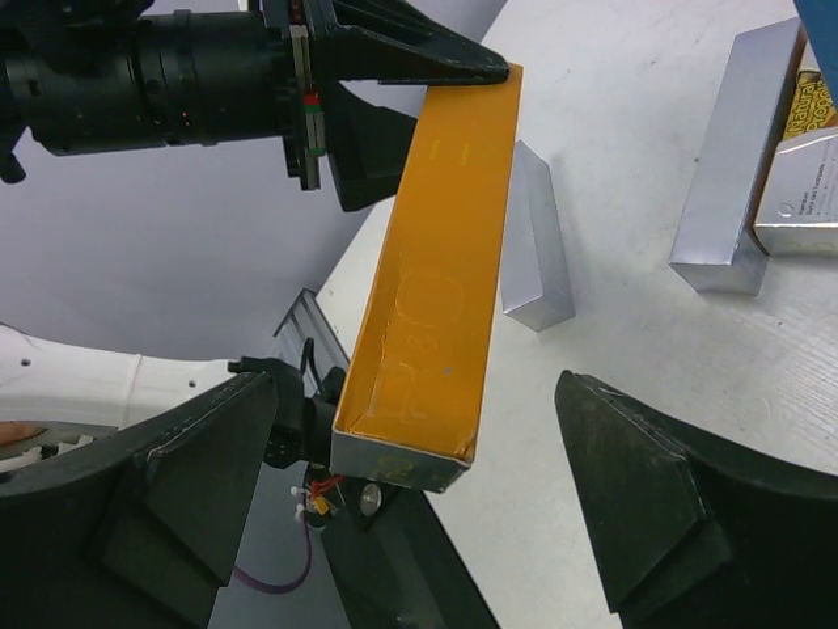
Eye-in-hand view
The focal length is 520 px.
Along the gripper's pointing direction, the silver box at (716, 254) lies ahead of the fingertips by 13.4 cm.
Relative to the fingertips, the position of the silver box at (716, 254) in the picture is higher.
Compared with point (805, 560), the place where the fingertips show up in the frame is higher.
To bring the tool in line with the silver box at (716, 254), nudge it right.
